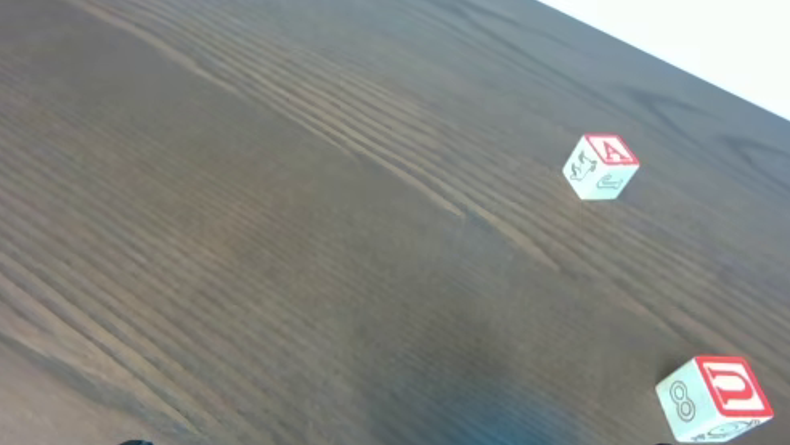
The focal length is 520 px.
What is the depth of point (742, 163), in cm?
42.3
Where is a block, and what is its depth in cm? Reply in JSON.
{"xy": [710, 396], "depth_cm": 23.0}
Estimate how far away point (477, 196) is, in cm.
31.9
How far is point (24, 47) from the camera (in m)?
0.308
